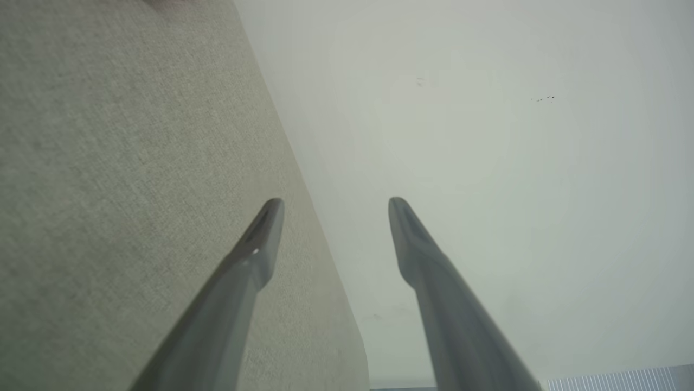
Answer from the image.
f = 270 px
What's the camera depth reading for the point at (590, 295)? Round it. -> about 83 cm
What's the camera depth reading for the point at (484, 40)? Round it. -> about 51 cm
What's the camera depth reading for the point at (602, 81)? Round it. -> about 53 cm
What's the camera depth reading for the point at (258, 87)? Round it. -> about 34 cm
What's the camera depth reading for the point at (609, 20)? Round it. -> about 48 cm
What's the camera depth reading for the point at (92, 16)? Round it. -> about 14 cm
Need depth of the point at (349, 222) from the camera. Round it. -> about 74 cm
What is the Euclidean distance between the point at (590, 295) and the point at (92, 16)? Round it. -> about 125 cm
